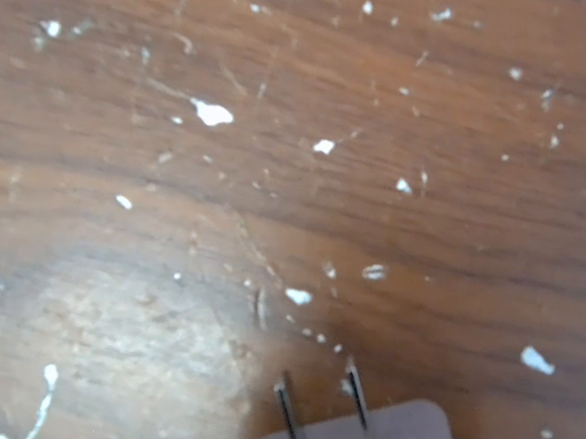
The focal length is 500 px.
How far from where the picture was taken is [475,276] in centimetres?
9.9

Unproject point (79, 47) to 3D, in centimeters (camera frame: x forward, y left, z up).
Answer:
(10.4, 4.2, 3.2)

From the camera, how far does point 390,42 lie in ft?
0.314

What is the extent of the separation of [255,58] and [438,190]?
0.044 meters

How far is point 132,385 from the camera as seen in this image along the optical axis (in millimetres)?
111

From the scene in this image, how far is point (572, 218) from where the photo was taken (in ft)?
0.312

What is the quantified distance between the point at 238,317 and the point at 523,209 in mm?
62

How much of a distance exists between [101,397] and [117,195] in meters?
0.041

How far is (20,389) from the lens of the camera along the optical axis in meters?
0.114

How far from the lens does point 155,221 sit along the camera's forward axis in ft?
0.348

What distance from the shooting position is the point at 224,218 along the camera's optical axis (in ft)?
0.341

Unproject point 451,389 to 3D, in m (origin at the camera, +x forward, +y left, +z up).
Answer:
(0.102, -0.034, -0.033)

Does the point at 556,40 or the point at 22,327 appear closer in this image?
the point at 556,40

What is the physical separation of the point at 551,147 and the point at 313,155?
4.7 centimetres

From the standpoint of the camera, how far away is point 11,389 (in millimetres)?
115

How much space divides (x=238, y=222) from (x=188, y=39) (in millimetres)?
35

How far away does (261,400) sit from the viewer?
0.108 metres

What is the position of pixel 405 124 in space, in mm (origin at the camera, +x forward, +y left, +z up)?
(97, -23, 17)
